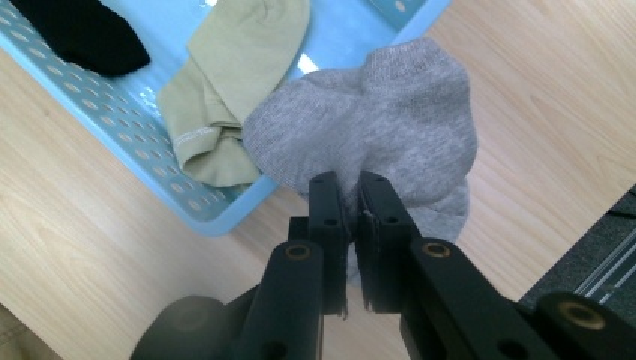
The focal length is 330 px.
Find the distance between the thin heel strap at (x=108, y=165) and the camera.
I don't see the thin heel strap anywhere in the frame.
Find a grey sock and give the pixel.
(x=375, y=123)
